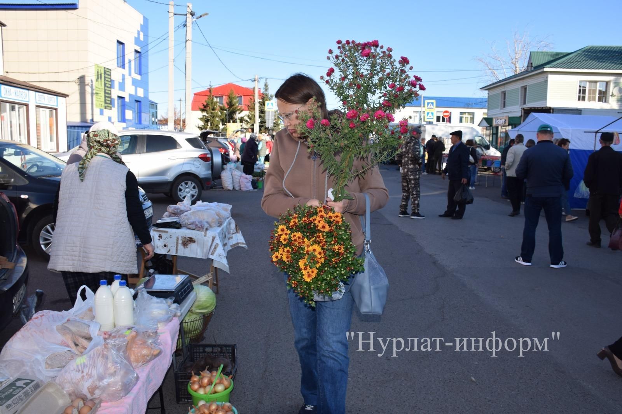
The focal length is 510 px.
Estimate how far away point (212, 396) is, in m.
3.367
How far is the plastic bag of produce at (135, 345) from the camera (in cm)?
286.9
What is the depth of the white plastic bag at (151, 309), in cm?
331.4
